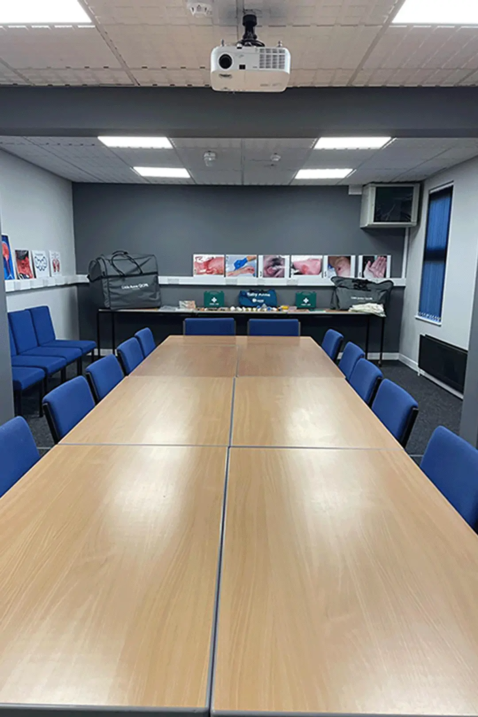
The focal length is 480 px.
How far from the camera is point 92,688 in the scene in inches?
33.1

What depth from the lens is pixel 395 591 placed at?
1.09 meters

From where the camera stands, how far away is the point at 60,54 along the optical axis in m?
2.83

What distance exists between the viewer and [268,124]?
11.1 ft

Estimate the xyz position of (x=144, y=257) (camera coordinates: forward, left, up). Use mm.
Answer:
(7039, 1390, 1488)

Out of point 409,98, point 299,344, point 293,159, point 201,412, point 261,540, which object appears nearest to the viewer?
point 261,540

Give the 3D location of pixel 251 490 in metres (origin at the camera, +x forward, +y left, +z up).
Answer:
(1.58, -0.04, -0.44)

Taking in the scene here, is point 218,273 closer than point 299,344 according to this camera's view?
No

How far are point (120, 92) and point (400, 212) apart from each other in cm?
455

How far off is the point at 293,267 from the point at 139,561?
6.50 metres

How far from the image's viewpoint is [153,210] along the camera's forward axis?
283 inches

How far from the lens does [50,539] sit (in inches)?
51.0

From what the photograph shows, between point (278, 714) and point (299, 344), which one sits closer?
point (278, 714)

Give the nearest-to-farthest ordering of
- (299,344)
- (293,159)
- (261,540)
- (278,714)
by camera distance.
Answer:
1. (278,714)
2. (261,540)
3. (299,344)
4. (293,159)

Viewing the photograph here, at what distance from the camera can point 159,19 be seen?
243 cm

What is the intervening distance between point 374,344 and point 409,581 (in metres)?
6.58

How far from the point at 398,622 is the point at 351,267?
6.74 meters

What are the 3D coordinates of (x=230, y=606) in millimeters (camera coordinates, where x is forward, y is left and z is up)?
(1045, 19, -543)

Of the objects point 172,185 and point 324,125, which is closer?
point 324,125

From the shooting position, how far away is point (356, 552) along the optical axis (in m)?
1.25

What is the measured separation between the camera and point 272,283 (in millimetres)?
7367

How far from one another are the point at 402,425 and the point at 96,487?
4.70 feet

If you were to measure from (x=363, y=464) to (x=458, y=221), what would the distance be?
4670 millimetres
